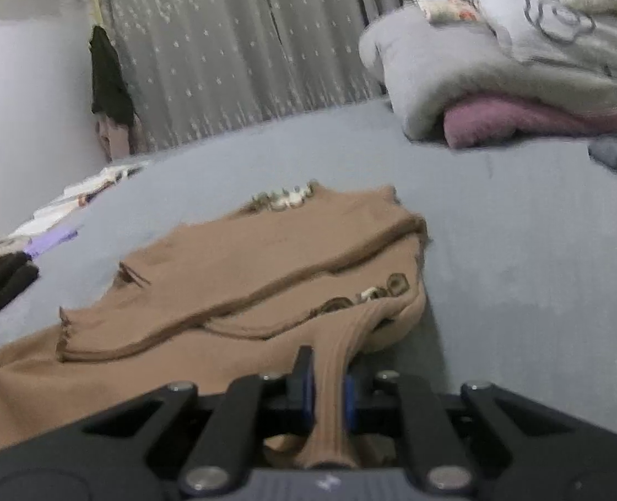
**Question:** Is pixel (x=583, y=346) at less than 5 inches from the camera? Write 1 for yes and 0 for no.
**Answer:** 0

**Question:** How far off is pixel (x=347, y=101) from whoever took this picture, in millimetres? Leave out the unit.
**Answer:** 2521

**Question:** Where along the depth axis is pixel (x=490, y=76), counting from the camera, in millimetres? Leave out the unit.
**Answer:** 587

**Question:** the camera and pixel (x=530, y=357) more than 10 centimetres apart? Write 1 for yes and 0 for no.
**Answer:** 1

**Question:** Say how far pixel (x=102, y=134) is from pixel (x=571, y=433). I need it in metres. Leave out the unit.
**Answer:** 3.025

